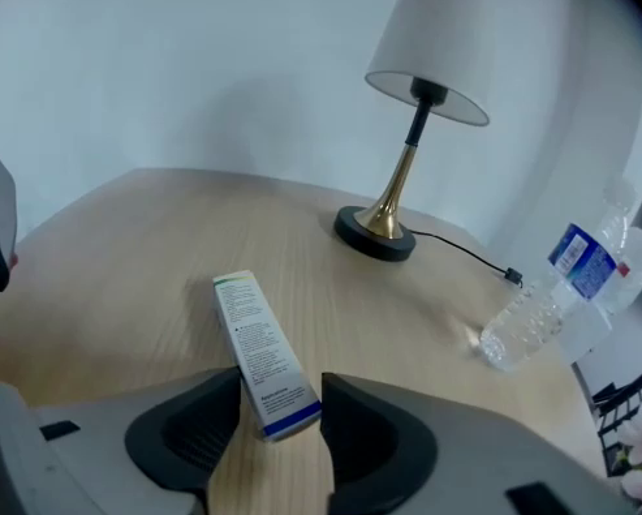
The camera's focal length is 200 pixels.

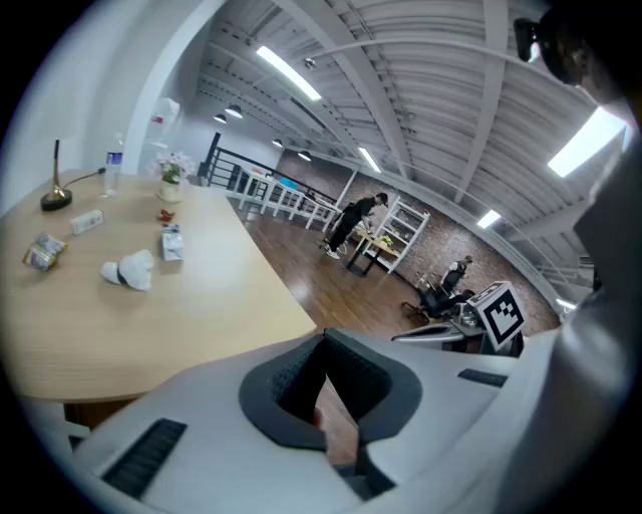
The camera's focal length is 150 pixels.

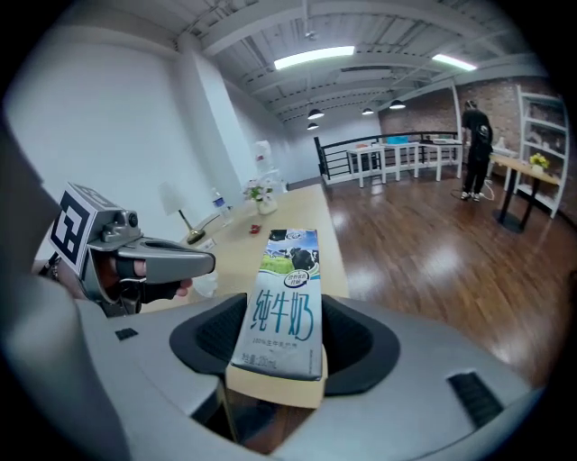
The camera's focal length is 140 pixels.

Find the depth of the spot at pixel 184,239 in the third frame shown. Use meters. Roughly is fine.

0.85m from the camera.

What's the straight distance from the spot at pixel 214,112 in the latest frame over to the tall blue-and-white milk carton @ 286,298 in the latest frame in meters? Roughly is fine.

It's about 1.62m.

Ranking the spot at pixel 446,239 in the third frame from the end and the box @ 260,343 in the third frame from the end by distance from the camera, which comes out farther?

The spot at pixel 446,239 in the third frame from the end is the farther one.

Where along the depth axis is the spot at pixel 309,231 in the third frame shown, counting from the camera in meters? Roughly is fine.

It's about 0.13m away.

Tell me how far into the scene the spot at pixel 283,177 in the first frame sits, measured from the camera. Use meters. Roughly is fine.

The spot at pixel 283,177 in the first frame sits about 0.47m away.

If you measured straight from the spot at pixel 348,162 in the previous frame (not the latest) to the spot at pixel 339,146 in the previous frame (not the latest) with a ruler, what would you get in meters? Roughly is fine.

They're about 0.74m apart.

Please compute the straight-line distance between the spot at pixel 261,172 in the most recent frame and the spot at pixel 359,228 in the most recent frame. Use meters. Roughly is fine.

Close to 1.56m.

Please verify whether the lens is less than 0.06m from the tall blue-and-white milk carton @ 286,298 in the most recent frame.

no

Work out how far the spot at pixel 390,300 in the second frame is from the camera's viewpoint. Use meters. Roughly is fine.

2.57m, roughly.

